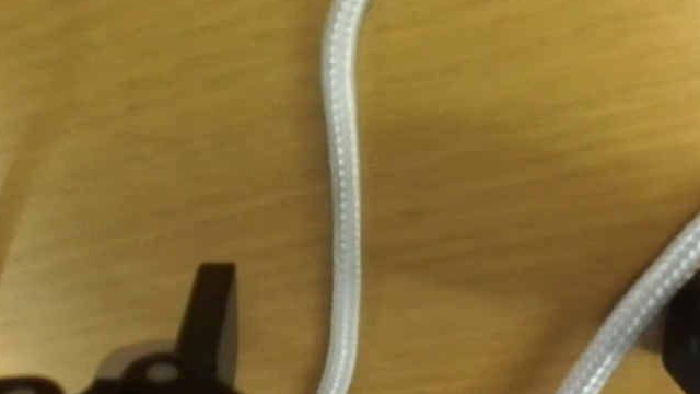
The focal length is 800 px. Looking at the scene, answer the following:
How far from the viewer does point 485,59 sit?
156 mm

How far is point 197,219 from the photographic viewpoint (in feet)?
0.601

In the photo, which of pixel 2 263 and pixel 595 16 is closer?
pixel 595 16

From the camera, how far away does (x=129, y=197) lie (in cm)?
18.5

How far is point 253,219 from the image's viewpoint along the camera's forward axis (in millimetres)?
180

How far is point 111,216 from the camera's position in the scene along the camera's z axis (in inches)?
7.40

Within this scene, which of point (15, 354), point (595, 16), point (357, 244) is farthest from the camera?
point (15, 354)

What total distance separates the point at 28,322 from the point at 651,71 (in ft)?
0.524

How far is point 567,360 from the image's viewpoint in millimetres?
177

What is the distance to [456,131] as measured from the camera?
0.533 feet

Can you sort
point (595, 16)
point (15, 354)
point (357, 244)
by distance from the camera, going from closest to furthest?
point (595, 16) < point (357, 244) < point (15, 354)

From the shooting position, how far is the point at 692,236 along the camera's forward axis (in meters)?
0.159

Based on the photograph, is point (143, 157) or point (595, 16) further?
point (143, 157)

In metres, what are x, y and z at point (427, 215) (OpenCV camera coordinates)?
(0.016, 0.004, 0.171)

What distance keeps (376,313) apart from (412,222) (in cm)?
2.5

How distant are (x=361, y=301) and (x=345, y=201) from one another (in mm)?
26

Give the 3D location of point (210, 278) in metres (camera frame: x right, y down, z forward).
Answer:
(-0.026, 0.015, 0.146)

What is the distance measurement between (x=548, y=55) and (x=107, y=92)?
0.094 metres

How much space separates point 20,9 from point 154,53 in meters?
0.032

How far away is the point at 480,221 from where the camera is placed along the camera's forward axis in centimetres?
16.9

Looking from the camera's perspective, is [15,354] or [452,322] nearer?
[452,322]

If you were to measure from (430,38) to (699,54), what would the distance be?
48mm

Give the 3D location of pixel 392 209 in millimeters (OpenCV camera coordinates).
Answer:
(9, 3, 172)
